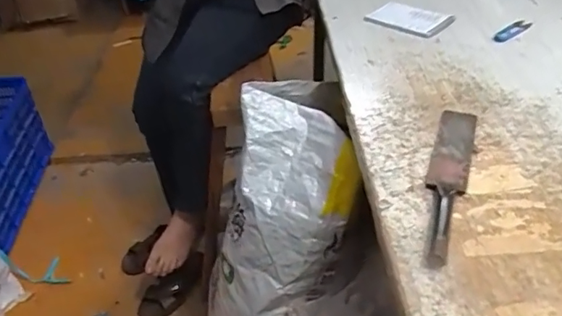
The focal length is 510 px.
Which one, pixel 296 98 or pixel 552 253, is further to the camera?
pixel 296 98

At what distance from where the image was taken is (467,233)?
57.3 centimetres

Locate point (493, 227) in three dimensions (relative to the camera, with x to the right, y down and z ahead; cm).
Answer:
(24.4, 8.0, 58.1)

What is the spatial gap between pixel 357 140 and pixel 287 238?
0.233 m

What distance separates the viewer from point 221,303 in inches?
40.60

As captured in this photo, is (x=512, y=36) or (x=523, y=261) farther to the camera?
(x=512, y=36)

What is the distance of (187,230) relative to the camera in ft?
4.422

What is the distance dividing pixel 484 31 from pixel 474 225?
21.98 inches

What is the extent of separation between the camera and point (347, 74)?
0.907 meters

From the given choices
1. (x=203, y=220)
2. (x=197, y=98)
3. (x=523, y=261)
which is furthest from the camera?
(x=203, y=220)

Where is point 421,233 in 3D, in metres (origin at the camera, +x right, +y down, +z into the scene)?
(0.160, 0.086, 0.574)

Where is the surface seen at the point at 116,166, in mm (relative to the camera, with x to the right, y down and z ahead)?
(-670, 34, 2067)

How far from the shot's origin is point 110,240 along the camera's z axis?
5.644 feet

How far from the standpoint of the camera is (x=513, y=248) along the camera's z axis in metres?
0.557

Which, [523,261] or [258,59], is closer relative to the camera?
[523,261]

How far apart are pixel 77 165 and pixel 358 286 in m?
1.456

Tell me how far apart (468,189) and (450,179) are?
0.025m

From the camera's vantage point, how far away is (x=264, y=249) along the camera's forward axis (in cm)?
89.3

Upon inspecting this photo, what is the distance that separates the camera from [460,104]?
79.7cm

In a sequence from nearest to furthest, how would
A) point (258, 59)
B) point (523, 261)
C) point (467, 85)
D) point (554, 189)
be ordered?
point (523, 261), point (554, 189), point (467, 85), point (258, 59)

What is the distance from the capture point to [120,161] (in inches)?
83.68

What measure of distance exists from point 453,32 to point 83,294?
128.1cm

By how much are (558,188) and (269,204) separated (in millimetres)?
440
